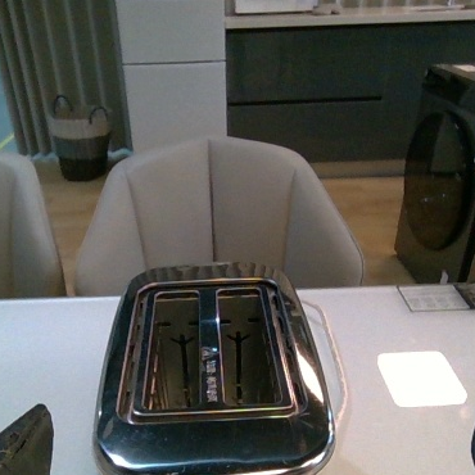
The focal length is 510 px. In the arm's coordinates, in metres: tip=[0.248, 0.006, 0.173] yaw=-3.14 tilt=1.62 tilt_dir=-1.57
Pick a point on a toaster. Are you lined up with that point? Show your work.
Toaster: at (215, 424)
Where the gripper would land if lowered straight down: below the picture
Error right in the picture ≈ -0.015 m
Error up in the picture ≈ 0.164 m
Picture right, in the arm's axes = (cos(yaw), sin(yaw)) = (cos(-3.14), sin(-3.14)) = (-1.000, -0.002)
Picture up, in the arm's axes = (-sin(yaw), cos(yaw)) = (0.002, -1.000)
Move = error right * picture right + error up * picture up = -0.015 * (-1.000, -0.002) + 0.164 * (0.002, -1.000) = (0.015, -0.164) m
Target = tip + move = (0.248, 0.006) + (0.015, -0.164) = (0.263, -0.158) m
Length of the move = sqrt(0.015^2 + (-0.164)^2) = 0.165 m
Lined up (within 0.02 m)? 0.165 >= 0.02, so no
